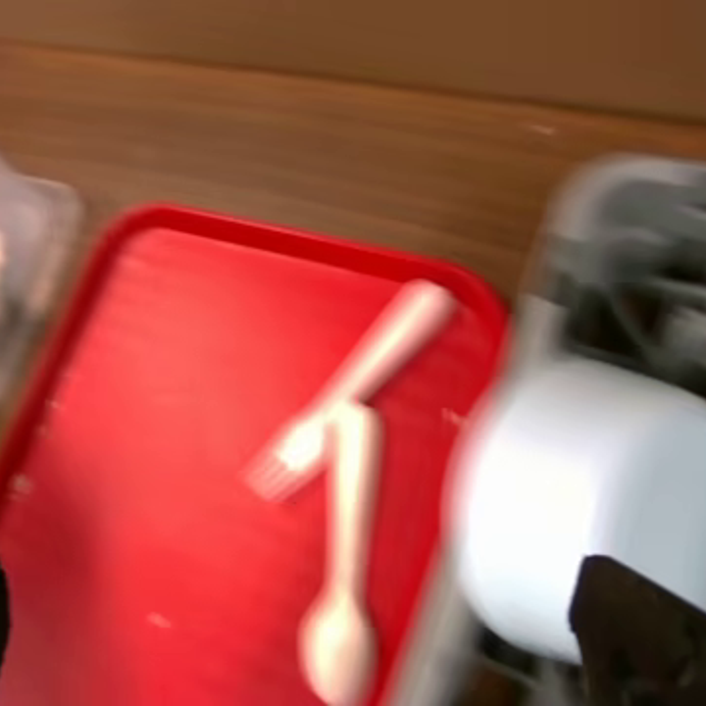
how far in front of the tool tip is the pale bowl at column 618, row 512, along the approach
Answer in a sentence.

Along where the gripper points, the separation between its tips and the pale bowl at column 618, row 512 is 87 millimetres.

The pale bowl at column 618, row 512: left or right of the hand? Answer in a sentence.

The pale bowl at column 618, row 512 lies to the gripper's right.

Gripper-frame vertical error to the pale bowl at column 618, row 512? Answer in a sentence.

The up/down move of the end effector in its own frame that lines it up with the pale bowl at column 618, row 512 is 56 millimetres down.

